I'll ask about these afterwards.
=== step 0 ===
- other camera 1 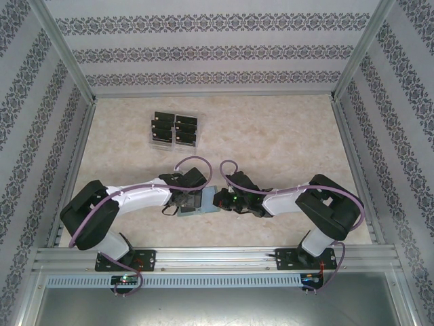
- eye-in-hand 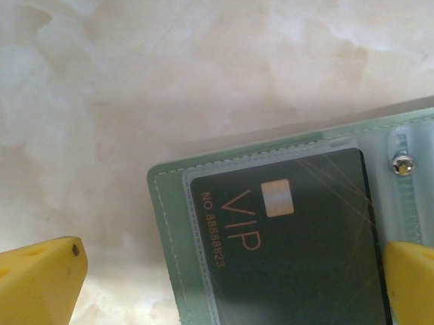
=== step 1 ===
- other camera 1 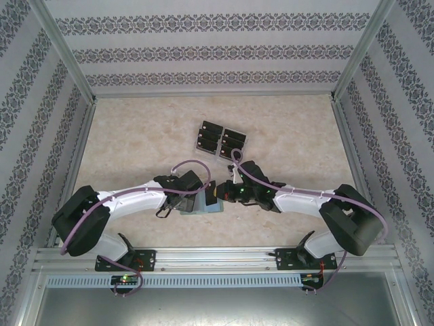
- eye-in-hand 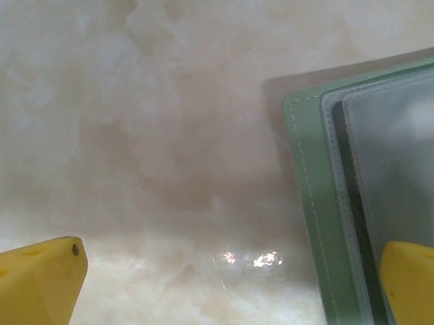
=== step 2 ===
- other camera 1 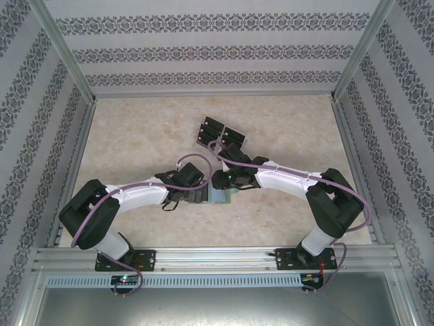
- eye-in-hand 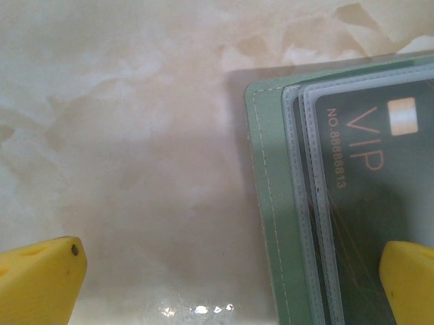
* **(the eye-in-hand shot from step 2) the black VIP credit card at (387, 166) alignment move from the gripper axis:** Right by 0.048 meters, up by 0.026 meters.
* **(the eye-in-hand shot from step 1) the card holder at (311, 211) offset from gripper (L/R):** Right by 0.027 meters.
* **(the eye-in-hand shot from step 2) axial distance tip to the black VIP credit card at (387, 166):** 0.011 meters.
